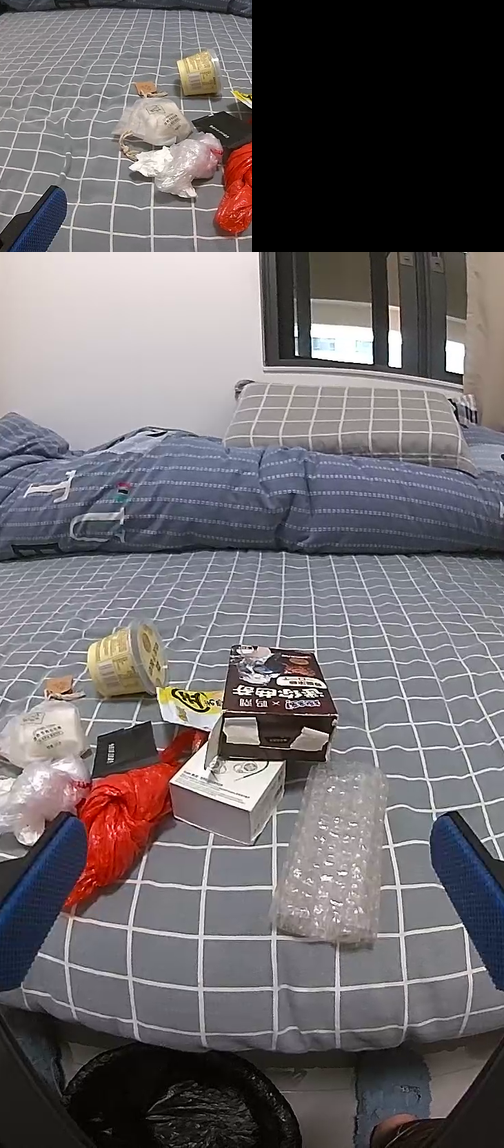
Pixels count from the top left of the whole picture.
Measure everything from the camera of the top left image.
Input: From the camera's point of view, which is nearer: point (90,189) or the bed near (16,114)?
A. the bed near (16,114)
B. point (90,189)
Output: B. point (90,189)
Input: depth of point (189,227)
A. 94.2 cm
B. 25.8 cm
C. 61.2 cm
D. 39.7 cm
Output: B. 25.8 cm
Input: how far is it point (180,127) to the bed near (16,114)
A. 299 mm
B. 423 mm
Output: A. 299 mm
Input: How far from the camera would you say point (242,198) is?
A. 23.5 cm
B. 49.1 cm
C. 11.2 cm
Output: A. 23.5 cm
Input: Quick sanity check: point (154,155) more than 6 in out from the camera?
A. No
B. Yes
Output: B. Yes
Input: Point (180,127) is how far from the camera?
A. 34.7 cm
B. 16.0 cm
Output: A. 34.7 cm
